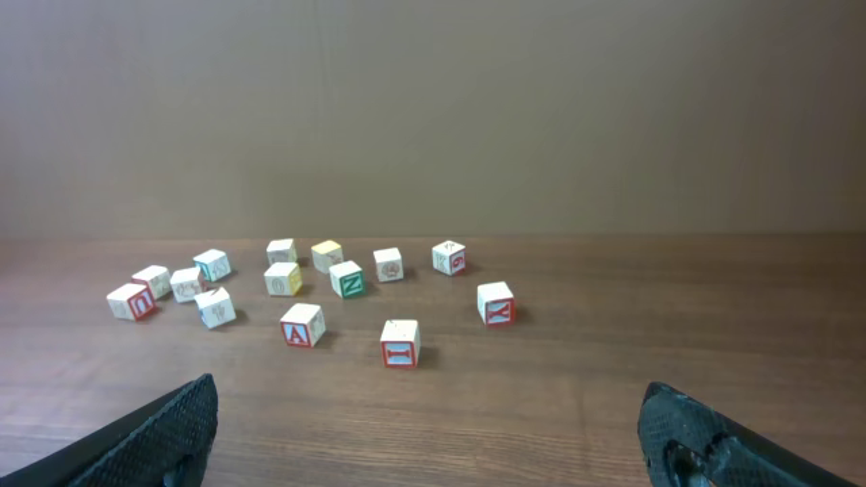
> Edge to edge, how wide is the animal-marked cube at [401, 332]? Use m. Leave out the unit.
0.034
> Find the depth of the animal-marked cube at [401, 332]. Use m. Leave out the unit.
0.384
